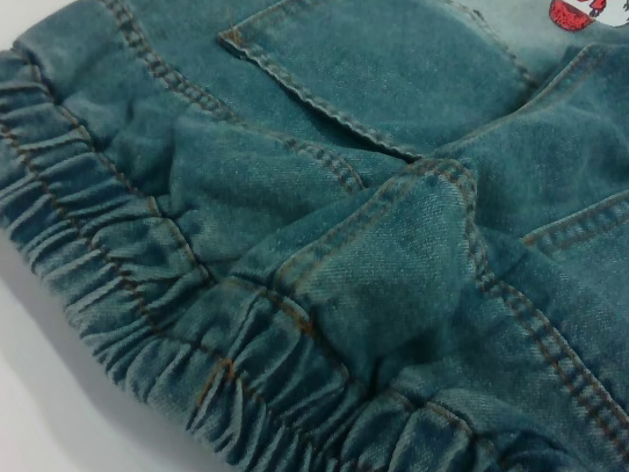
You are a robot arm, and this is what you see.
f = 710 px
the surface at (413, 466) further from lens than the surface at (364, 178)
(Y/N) N
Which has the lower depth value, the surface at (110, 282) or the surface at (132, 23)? surface at (110, 282)
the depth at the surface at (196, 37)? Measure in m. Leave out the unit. 0.293
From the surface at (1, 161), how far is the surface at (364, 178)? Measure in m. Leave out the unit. 0.127
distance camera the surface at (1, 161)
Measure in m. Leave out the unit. 0.223
